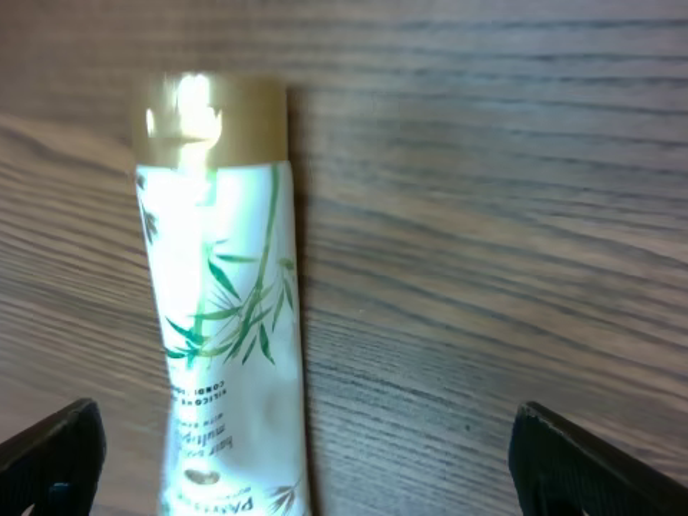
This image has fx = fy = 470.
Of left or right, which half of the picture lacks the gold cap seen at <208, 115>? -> Right.
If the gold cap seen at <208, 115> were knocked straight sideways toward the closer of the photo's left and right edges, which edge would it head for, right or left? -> Left.
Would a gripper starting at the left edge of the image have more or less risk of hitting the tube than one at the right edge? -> More.
